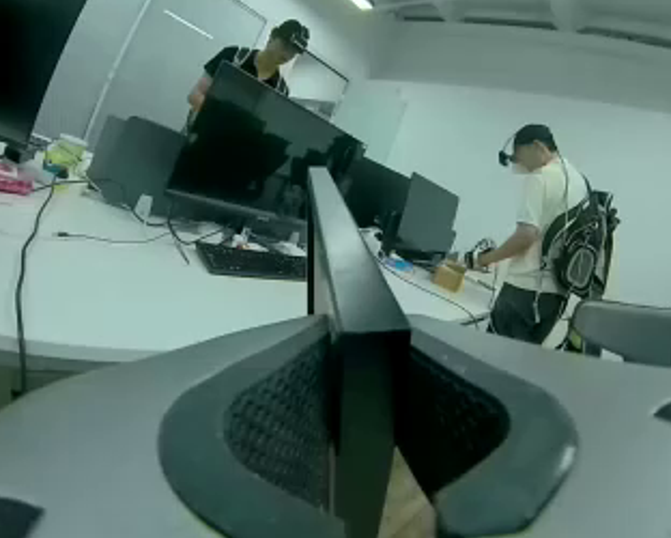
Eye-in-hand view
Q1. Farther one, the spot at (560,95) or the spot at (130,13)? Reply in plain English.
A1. Of the spot at (560,95) and the spot at (130,13), the camera is farther from the spot at (560,95).

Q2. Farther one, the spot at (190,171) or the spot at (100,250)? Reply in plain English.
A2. Of the spot at (190,171) and the spot at (100,250), the camera is farther from the spot at (190,171).

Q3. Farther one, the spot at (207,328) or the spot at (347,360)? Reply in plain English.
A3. Of the spot at (207,328) and the spot at (347,360), the camera is farther from the spot at (207,328).

